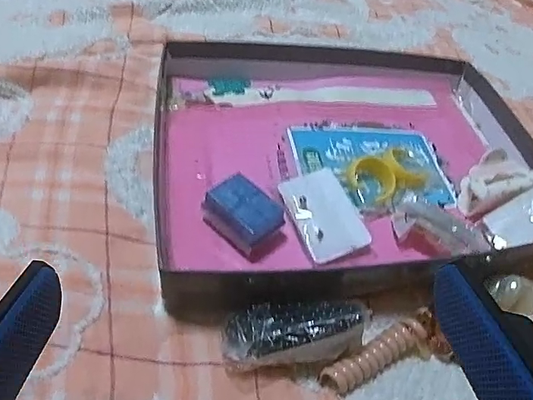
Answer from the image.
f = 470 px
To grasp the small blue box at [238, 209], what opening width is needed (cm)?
Approximately 4.6 centimeters.
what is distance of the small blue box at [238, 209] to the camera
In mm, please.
Approximately 272 millimeters.
